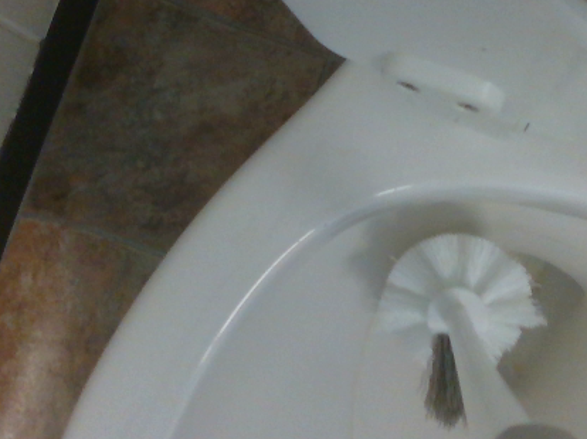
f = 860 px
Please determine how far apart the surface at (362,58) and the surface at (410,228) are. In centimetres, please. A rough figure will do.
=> Straight line: 17 centimetres.
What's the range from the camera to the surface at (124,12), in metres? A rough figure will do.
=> I'd estimate 0.72 metres.
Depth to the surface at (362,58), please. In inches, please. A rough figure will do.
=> Approximately 11 inches.
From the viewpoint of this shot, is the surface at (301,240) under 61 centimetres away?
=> yep
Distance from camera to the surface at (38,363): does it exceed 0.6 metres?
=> yep
